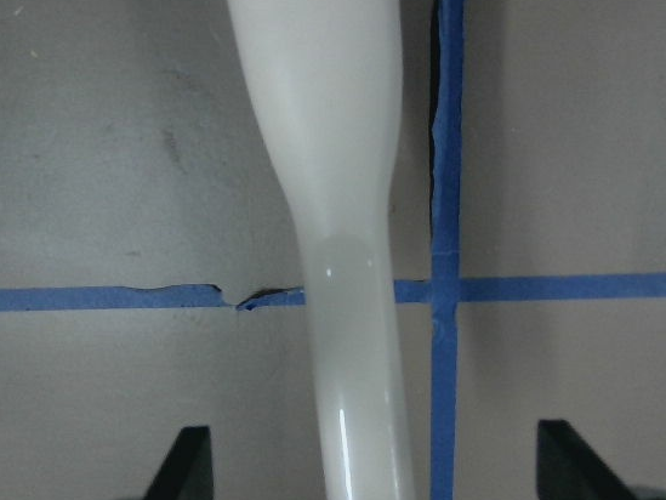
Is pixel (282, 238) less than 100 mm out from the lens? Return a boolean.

False

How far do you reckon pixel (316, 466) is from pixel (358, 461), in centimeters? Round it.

About 11 cm.

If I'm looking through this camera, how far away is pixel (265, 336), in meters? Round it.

About 0.22 m.

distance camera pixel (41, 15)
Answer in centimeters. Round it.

About 18 cm.

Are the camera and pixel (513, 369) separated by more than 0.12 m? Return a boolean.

True

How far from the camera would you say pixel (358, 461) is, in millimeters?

About 146 mm.

